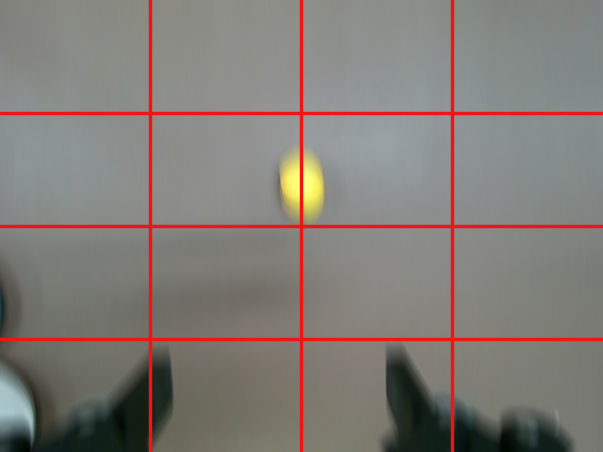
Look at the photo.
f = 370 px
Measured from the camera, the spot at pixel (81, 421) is 0.102 metres away.
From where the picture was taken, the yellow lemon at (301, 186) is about 0.516 metres away.
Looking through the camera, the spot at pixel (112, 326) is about 0.584 metres away.
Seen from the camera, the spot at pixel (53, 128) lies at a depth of 0.543 metres.
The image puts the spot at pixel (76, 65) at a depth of 0.530 metres.
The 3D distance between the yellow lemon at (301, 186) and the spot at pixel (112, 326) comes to 0.381 metres.
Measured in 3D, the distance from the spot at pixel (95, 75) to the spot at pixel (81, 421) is 0.567 metres.
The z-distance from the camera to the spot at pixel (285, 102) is 0.539 metres.
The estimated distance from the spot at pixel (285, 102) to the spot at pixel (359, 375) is 0.449 metres.
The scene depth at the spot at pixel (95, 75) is 0.532 metres.
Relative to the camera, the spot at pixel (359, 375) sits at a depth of 0.598 metres.
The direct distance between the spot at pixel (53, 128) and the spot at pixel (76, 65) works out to 0.100 metres.
